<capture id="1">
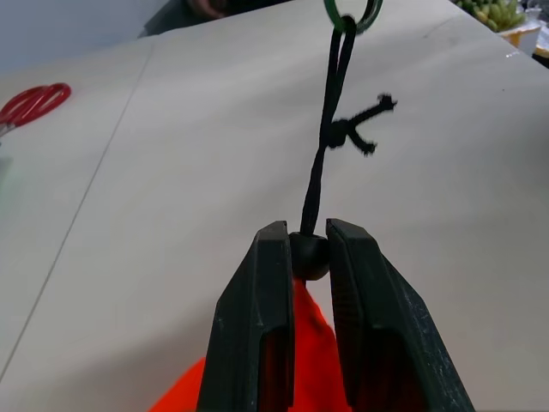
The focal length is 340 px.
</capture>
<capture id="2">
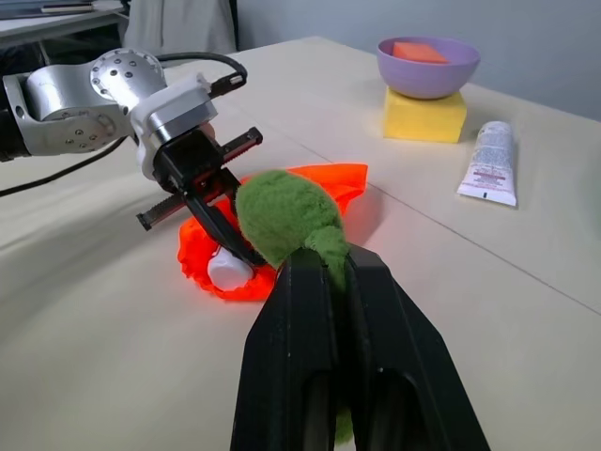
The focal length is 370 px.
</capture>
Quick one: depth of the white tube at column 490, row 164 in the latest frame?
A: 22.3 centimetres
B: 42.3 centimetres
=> B
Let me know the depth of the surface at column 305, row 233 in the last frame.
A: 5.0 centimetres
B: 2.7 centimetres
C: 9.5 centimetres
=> C
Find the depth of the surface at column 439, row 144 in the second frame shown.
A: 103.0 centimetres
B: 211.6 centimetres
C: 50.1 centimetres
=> C
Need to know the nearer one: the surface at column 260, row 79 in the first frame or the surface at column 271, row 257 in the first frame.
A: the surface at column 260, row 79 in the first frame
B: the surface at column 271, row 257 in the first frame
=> B
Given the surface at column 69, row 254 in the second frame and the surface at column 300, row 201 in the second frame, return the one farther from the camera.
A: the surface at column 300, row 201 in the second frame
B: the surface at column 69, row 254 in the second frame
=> B
